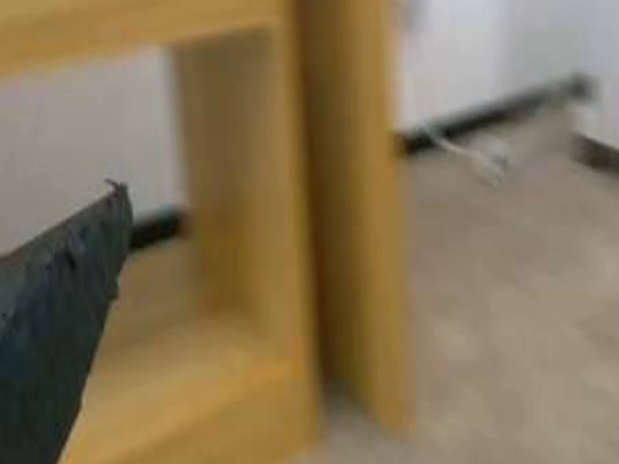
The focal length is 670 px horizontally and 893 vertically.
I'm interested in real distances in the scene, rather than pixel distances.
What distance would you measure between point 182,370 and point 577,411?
495 mm

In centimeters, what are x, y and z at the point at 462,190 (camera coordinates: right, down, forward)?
(33.1, -6.7, 143.3)

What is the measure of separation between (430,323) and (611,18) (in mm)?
701

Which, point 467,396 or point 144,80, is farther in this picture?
point 144,80

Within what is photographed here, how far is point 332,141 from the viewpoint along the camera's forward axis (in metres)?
0.801

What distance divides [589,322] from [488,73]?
821mm

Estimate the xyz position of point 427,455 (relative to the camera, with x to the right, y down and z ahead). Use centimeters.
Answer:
(14.3, 20.1, 80.2)

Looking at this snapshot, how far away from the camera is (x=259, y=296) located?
0.869 metres

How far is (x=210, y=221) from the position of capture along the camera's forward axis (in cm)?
98.5

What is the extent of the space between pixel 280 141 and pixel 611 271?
0.667 meters

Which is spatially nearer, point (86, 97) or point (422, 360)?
point (422, 360)

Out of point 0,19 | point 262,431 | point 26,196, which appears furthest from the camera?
point 26,196

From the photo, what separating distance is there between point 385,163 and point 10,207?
0.798 m

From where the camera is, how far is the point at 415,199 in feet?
4.631

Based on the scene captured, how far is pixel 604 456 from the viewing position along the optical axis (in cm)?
77.0

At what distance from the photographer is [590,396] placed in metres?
0.856

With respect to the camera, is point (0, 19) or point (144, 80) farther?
point (144, 80)

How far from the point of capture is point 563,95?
73.41 inches

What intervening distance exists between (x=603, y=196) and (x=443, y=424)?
0.713 metres

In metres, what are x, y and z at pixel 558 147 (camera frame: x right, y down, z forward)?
(0.605, -0.155, 1.589)

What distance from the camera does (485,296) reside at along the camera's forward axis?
1.080 m

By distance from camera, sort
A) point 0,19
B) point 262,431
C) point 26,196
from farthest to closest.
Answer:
point 26,196 → point 262,431 → point 0,19

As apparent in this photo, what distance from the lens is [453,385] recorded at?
2.964 ft
